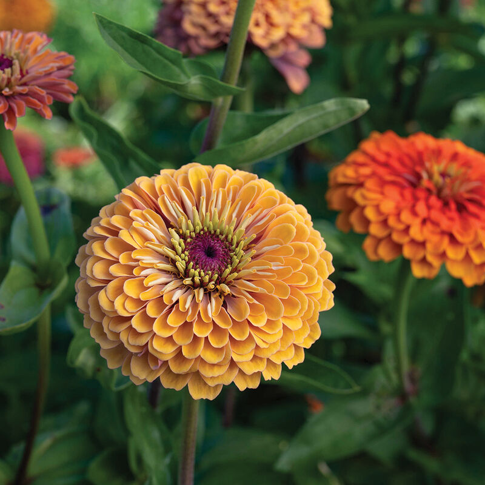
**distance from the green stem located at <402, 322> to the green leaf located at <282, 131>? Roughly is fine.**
10 cm

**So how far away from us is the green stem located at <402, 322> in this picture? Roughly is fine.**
31 cm

